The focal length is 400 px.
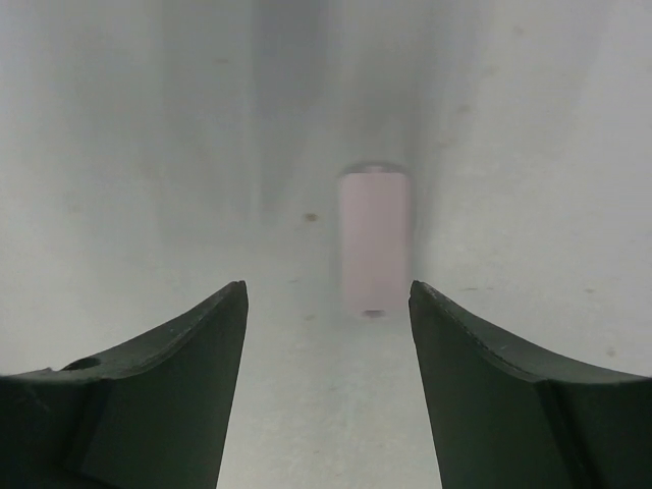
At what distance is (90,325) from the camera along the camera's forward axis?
0.637 feet

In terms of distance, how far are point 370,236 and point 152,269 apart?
10.0 centimetres

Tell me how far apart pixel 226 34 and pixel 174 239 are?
0.086m

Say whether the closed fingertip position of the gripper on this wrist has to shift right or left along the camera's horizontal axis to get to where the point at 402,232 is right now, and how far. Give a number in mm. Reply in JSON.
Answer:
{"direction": "right", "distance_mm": 31}

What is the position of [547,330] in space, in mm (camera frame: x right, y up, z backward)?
(95, -36, -173)

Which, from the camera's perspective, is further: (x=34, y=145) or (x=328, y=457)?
(x=328, y=457)

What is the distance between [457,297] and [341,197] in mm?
67

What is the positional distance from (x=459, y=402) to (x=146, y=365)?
0.070 m

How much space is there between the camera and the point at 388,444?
0.203 metres

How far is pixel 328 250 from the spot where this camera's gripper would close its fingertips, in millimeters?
26

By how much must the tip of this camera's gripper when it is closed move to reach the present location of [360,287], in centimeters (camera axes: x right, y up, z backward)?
(1.4, -0.1, -2.5)

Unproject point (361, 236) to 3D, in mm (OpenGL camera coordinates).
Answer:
(13, 4, -166)

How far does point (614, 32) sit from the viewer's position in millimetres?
133

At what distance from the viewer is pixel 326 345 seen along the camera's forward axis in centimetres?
18.6

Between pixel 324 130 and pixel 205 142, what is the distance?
48 mm

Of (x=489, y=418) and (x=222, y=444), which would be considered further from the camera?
(x=222, y=444)

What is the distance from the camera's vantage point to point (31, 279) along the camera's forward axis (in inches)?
7.40

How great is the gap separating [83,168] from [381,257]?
0.432ft

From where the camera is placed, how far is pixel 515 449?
0.219 ft

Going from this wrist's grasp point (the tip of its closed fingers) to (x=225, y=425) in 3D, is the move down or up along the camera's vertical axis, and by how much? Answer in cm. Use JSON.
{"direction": "down", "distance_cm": 3.8}

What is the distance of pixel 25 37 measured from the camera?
151 millimetres

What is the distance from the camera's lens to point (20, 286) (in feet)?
0.623

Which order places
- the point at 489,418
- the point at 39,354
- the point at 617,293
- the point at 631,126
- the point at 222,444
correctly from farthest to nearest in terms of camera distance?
1. the point at 39,354
2. the point at 617,293
3. the point at 631,126
4. the point at 222,444
5. the point at 489,418

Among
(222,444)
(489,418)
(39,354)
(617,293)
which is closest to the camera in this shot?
(489,418)

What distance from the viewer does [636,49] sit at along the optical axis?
13.4 centimetres

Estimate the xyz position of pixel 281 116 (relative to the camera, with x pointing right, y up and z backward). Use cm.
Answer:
(-1.9, 5.0, -15.3)

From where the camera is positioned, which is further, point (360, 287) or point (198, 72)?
point (360, 287)
